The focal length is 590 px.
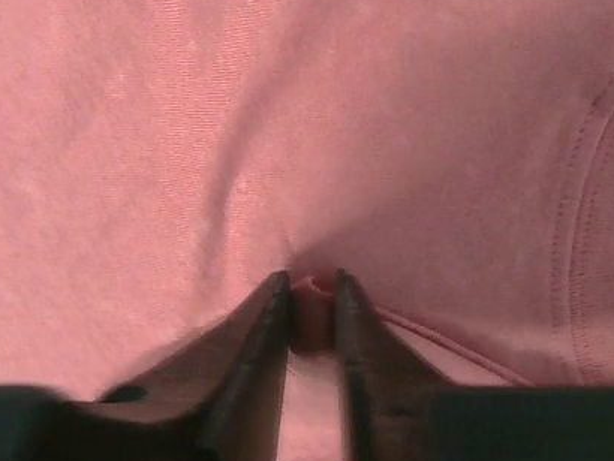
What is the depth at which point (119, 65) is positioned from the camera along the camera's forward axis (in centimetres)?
13.9

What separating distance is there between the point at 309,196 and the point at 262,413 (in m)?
0.057

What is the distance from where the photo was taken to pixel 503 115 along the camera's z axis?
12.8 centimetres

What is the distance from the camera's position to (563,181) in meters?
0.131

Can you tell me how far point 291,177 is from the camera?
0.143 m

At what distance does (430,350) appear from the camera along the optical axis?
0.154 metres

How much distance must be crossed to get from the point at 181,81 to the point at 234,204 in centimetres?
3.2

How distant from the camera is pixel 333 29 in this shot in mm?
127

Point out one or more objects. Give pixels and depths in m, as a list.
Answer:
- shirt (141, 83): 0.140 m

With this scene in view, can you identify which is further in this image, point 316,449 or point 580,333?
point 316,449

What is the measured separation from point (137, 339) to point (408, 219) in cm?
8.6

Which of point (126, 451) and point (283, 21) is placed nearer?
point (126, 451)

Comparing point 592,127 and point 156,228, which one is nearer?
point 592,127

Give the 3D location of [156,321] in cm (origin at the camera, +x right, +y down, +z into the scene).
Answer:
(-4.2, 2.5, 16.8)

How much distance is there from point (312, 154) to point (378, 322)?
0.158 feet

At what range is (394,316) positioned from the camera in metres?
0.152

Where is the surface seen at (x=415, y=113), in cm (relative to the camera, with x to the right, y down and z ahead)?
(2.5, -2.7, 13.2)

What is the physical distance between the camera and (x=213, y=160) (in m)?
0.145
